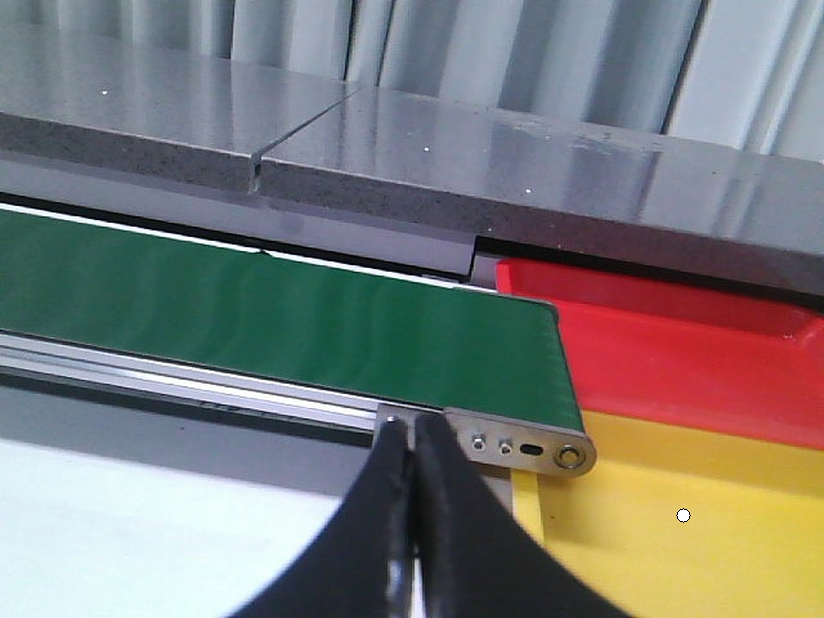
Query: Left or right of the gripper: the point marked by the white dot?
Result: Right.
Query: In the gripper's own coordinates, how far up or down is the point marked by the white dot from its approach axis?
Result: Down: 18.3 cm.
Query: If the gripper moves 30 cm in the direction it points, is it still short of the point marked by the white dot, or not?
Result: No.
